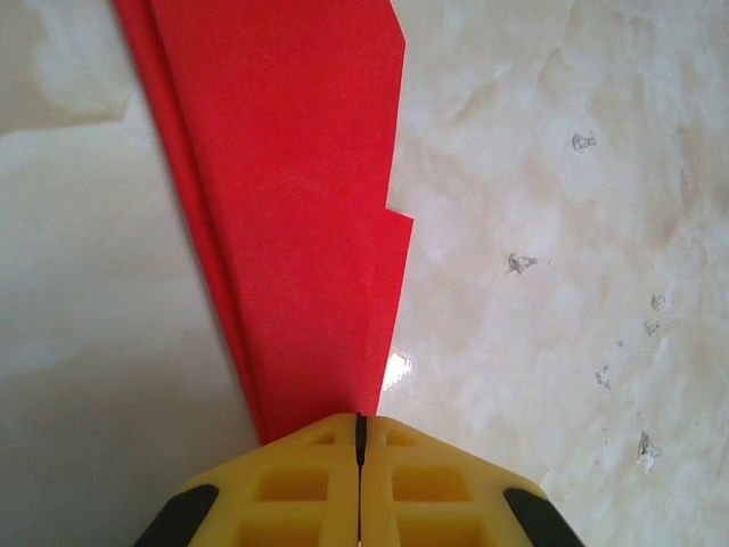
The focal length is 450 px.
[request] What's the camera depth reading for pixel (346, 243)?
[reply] 9.6 cm.
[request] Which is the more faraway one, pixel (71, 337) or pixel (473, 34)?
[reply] Pixel (473, 34).
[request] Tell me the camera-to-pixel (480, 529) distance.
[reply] 5.8 cm.
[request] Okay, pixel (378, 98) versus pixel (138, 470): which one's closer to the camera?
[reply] Pixel (138, 470).
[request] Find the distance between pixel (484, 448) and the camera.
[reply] 11.9 cm.
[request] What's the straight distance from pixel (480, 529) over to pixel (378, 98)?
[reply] 8.7 cm.
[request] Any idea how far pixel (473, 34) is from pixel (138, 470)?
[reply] 13.1 cm.
